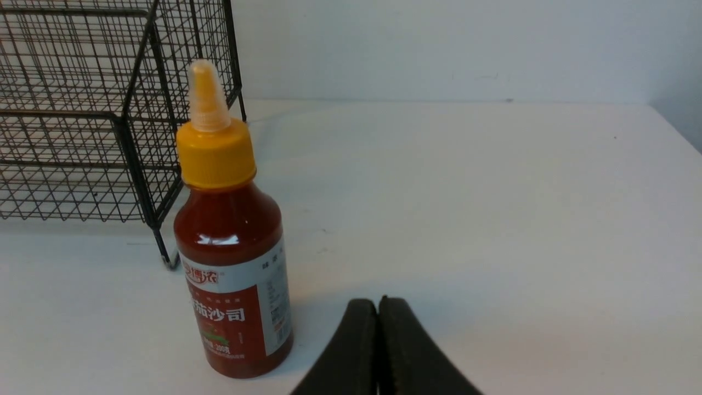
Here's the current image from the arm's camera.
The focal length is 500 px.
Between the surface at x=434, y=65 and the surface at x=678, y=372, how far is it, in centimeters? ~38.4 centimeters.
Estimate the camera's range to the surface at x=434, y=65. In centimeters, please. ~56.6 centimeters.
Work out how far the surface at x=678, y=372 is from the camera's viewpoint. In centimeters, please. ~30.4 centimeters.
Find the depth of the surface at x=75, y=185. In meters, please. ~0.440 meters.
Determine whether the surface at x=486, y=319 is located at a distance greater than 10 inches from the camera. Yes.
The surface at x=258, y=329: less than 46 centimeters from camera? Yes.
